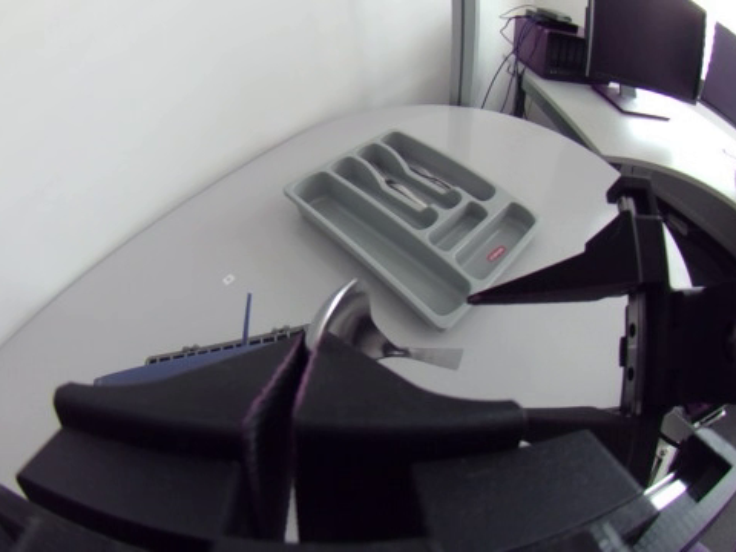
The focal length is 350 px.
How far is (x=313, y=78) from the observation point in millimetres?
747

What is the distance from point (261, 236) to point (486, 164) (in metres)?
0.483

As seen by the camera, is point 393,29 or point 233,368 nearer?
point 233,368

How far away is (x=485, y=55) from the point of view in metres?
1.161

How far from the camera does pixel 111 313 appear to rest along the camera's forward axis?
0.489 meters

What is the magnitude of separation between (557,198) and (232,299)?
2.068ft

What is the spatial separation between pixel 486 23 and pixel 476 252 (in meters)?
1.151

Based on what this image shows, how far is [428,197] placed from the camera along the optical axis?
0.614 meters

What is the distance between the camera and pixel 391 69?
92.4cm

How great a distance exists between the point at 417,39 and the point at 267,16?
1.858 ft

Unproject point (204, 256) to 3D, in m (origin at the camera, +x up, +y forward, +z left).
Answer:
(0.031, 0.563, 0.286)

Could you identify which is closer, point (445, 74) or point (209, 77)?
point (209, 77)

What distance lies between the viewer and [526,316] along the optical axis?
1.530ft

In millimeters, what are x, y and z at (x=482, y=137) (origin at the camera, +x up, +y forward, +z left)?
(323, 754, -281)

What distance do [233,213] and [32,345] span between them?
1.701 ft

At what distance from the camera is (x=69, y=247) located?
1.657 feet

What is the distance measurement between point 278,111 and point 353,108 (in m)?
0.260

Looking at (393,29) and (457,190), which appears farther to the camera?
(393,29)

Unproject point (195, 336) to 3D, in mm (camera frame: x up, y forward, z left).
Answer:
(-94, 467, 253)

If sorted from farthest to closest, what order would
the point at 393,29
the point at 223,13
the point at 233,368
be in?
the point at 393,29, the point at 223,13, the point at 233,368

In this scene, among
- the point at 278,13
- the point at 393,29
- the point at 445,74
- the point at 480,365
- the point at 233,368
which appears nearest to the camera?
the point at 233,368

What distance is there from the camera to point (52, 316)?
48.2cm

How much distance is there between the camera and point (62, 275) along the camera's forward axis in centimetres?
51.6
